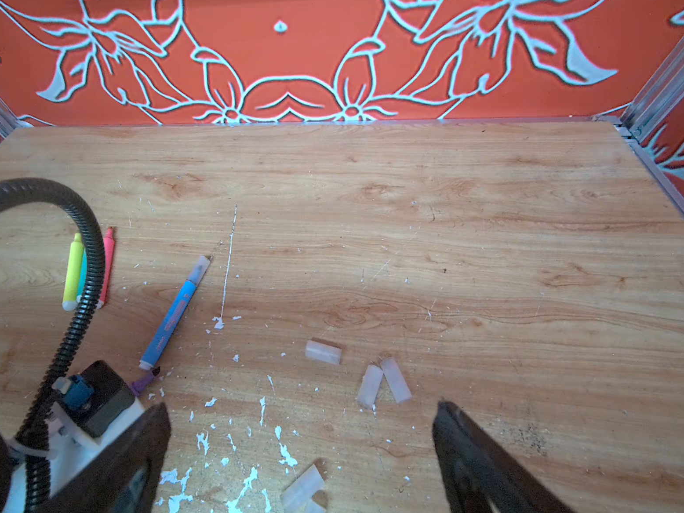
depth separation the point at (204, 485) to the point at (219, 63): 23.3 cm
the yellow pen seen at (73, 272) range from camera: 33.6 cm
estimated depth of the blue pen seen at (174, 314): 31.3 cm
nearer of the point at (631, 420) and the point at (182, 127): The point at (631, 420)
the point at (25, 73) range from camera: 47.6 cm
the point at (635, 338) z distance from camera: 33.3 cm
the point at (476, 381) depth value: 30.3 cm
